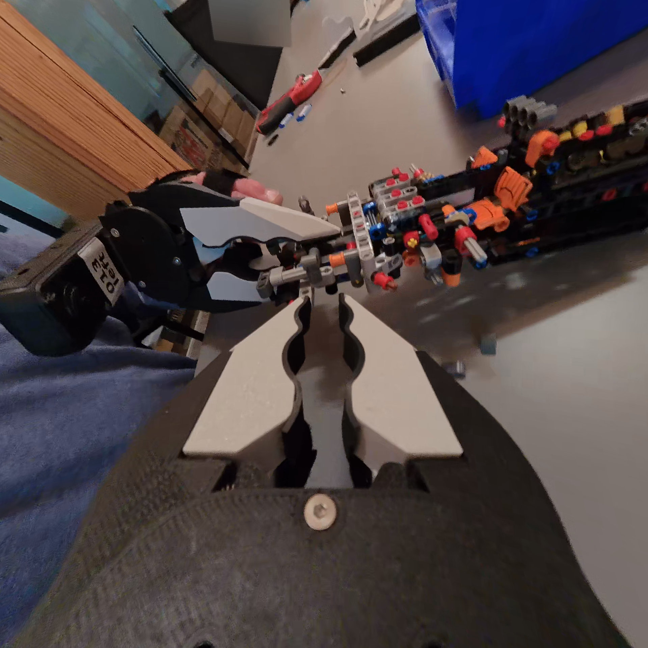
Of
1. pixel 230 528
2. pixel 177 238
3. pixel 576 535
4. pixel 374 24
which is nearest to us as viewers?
pixel 230 528

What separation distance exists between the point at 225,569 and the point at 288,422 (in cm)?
3.1

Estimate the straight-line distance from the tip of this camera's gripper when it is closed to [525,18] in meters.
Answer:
0.245

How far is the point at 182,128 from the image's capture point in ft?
8.754

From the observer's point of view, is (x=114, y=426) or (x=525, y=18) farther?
(x=114, y=426)

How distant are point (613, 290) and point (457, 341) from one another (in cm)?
8.2

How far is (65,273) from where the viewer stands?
5.79 inches

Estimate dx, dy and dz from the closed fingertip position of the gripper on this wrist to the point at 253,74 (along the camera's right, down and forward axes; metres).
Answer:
(-0.203, -0.708, 0.634)

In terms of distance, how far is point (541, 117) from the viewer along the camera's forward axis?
0.127 meters

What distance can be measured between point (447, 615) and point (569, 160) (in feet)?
0.589

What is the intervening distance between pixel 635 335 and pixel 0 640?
1.526 ft

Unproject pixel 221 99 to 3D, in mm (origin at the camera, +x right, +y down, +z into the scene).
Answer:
(-1195, -2626, 3183)

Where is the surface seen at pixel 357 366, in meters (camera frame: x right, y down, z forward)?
(0.012, 0.016, 0.100)

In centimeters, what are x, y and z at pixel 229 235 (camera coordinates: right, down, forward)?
(-6.3, -5.9, 18.0)

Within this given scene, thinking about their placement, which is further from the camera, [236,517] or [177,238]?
[177,238]

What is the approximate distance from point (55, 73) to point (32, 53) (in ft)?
0.093

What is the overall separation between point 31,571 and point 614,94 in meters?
0.574

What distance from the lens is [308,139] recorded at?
18.70 inches

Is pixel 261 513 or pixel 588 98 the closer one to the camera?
pixel 261 513

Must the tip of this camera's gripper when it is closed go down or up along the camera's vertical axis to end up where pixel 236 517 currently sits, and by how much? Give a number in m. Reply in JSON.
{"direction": "down", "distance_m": 0.049}

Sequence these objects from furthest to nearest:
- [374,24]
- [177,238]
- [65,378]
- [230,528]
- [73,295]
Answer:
[374,24]
[65,378]
[177,238]
[73,295]
[230,528]

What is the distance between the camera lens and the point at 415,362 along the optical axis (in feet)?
0.294

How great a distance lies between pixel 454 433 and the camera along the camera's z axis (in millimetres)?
68

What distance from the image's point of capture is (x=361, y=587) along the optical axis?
0.041m

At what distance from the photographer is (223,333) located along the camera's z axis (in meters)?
0.364

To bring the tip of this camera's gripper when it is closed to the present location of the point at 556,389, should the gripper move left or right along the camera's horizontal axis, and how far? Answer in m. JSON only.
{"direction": "right", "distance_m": 0.123}

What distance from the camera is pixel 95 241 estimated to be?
179 millimetres
